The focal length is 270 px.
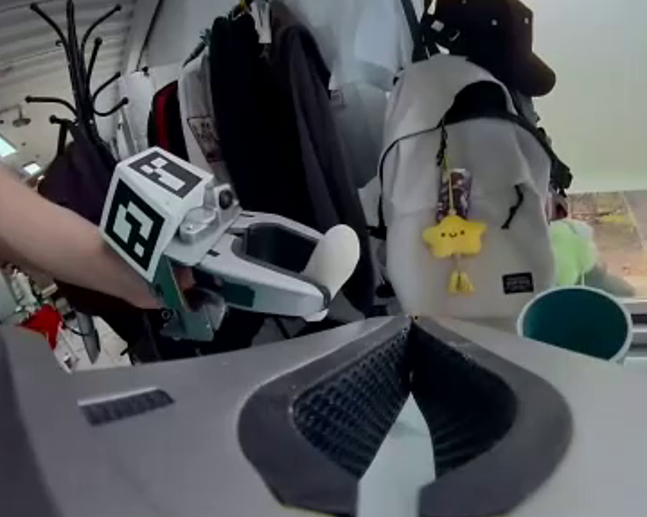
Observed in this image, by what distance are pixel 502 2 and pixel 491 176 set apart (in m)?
0.311

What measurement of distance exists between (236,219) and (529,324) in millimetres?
273

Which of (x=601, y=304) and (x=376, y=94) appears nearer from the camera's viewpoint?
(x=601, y=304)

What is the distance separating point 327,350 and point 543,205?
1.156 ft

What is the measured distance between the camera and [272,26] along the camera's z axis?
49.9 centimetres

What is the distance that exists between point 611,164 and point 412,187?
0.780 m

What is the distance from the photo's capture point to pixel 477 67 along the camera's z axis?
12.62 inches

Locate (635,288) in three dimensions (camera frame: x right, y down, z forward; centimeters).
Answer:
(128.0, 23.3, 68.8)

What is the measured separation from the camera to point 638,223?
2.092ft

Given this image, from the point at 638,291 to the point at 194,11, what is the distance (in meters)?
2.627

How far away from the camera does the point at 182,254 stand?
0.678 feet

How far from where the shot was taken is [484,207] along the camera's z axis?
347mm

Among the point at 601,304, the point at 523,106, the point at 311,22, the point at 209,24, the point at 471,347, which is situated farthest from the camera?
the point at 209,24

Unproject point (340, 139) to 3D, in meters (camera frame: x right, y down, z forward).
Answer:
(0.026, -0.249, 0.543)

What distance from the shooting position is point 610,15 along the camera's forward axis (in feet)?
0.857

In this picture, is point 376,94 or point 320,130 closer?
point 320,130

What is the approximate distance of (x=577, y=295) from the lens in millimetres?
153

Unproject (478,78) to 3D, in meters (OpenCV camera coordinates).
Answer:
(0.221, -0.269, 0.298)

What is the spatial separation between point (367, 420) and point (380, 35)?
53.7cm

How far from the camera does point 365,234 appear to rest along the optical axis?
58.5 centimetres

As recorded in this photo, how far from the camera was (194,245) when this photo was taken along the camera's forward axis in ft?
0.711

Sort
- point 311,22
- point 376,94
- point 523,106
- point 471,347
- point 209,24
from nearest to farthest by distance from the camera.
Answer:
point 471,347 < point 523,106 < point 311,22 < point 376,94 < point 209,24

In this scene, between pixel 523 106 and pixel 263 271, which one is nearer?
pixel 263 271
